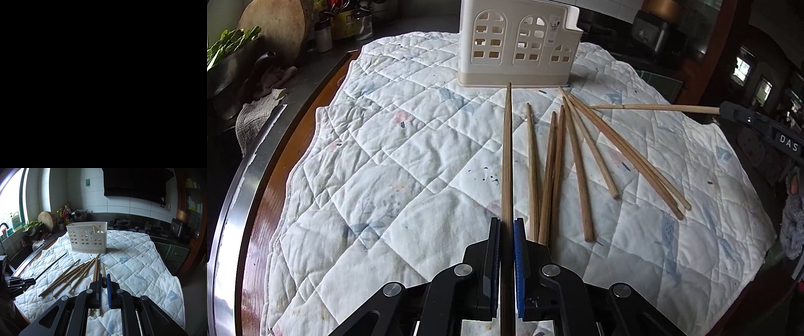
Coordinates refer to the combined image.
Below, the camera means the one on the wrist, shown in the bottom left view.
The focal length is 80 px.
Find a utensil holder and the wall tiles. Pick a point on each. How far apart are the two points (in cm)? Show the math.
Utensil holder: at (88, 238), depth ~ 35.2 cm
Wall tiles: at (116, 204), depth ~ 96.4 cm
Difference across the image ~ 71.3 cm
Depth difference = 96.4 - 35.2 = 61.2 cm
Distance = sqrt(difference across the image**2 + depth difference**2) = sqrt(71.3**2 + 61.2**2) = 94.0 cm
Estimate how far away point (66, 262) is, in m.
0.343
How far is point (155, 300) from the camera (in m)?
0.180
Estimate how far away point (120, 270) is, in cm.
30.1
